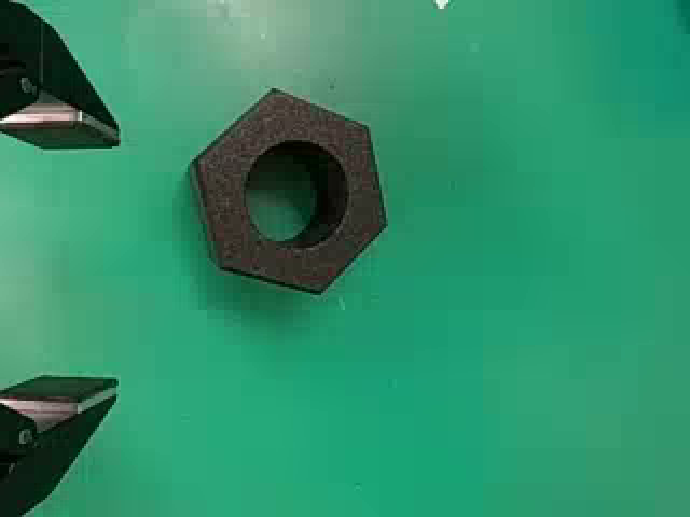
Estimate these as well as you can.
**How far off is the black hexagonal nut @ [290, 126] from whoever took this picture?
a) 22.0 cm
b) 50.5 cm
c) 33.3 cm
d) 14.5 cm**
a) 22.0 cm

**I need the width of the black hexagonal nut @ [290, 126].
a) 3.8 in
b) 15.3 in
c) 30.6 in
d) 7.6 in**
a) 3.8 in

